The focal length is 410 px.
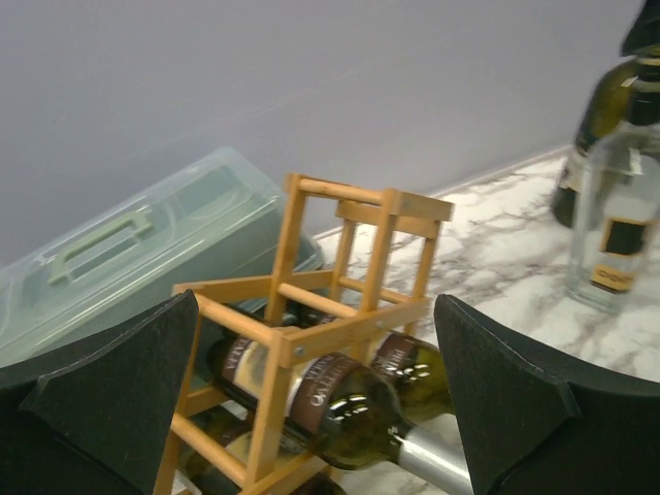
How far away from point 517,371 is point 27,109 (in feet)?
2.030

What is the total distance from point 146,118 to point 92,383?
20.76 inches

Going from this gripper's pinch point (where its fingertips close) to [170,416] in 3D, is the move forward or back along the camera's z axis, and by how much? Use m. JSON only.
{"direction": "back", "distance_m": 0.022}

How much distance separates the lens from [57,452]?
0.075 metres

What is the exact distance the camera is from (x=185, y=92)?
0.520m

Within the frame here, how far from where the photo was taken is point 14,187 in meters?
0.547

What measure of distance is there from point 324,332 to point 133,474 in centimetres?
18.2

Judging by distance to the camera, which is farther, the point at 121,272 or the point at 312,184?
the point at 121,272

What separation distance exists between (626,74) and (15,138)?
71.2 cm

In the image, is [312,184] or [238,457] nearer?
[238,457]

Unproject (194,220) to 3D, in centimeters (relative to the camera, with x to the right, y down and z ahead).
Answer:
(-15.4, -3.6, 44.8)

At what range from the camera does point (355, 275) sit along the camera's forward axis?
610mm

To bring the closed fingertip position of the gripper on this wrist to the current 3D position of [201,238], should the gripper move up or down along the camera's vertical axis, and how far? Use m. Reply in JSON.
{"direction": "up", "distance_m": 0.033}

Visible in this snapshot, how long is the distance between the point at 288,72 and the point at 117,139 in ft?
0.810

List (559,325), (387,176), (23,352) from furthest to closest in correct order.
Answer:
(387,176) → (559,325) → (23,352)

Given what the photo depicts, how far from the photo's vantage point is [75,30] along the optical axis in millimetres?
456

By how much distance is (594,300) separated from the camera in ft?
1.495

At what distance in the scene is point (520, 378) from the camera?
0.082 meters

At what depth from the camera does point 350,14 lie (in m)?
0.505

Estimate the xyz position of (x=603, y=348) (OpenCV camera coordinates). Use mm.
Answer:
(292, 103, 432)

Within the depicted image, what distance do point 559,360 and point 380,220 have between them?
0.259 metres

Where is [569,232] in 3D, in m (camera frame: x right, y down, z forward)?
(0.326, -0.028, 0.554)

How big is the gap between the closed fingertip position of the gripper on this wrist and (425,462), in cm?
16.9

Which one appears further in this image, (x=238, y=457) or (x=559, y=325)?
(x=559, y=325)

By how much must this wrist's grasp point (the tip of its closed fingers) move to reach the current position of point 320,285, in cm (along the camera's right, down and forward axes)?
(-0.9, 1.9, 32.0)

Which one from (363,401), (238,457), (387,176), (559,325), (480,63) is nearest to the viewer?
(363,401)

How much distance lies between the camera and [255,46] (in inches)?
19.91
